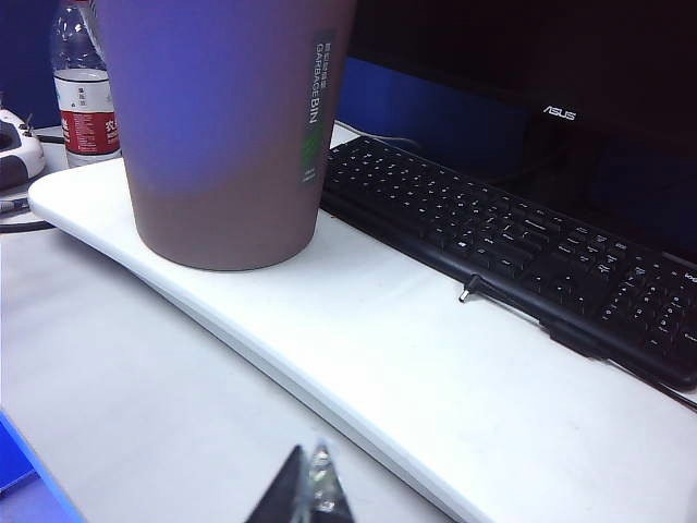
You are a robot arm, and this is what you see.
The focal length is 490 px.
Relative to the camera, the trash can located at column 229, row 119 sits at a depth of 13.5 inches.
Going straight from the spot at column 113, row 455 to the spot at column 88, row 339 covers 4.6 inches.
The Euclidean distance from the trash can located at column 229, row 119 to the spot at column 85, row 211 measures 8.7 inches.
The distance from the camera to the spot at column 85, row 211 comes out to 18.7 inches.
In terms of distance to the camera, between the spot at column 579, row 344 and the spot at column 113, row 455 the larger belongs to the spot at column 579, row 344.
